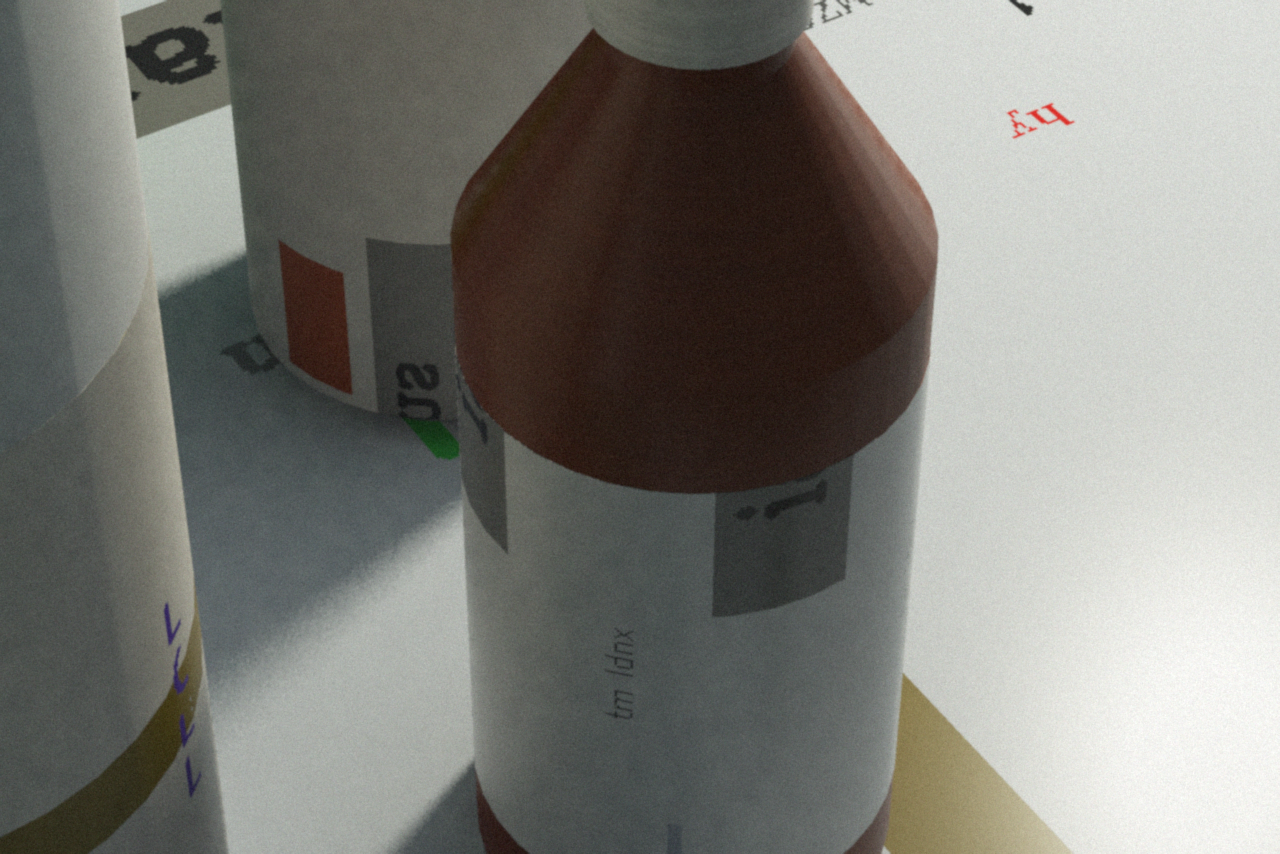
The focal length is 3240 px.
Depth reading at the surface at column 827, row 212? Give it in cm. 42.5 cm
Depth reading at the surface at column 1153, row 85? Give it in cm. 67.2 cm
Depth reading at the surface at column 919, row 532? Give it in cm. 57.6 cm
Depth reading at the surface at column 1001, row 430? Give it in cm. 59.6 cm
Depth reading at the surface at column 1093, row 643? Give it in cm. 55.7 cm
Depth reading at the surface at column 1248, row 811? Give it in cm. 53.0 cm
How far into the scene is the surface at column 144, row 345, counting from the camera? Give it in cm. 38.9 cm
